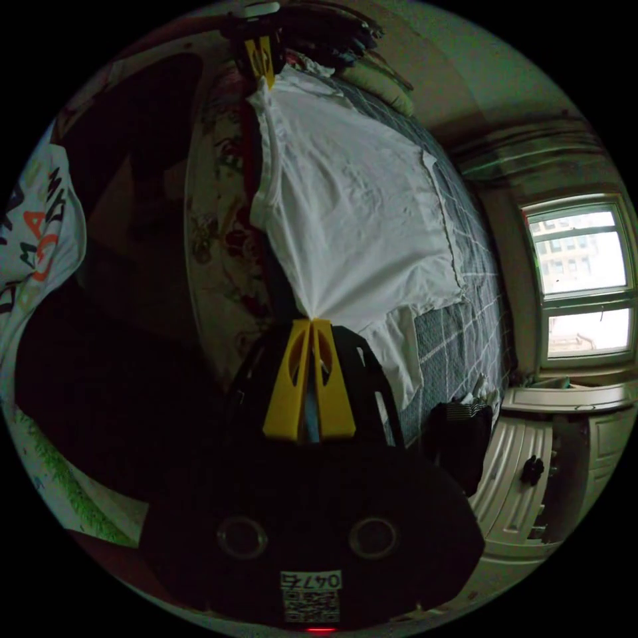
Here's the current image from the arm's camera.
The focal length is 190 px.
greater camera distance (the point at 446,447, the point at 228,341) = the point at 446,447
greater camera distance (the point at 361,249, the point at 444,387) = the point at 444,387
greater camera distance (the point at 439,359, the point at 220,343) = the point at 439,359
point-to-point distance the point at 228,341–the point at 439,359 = 498 mm
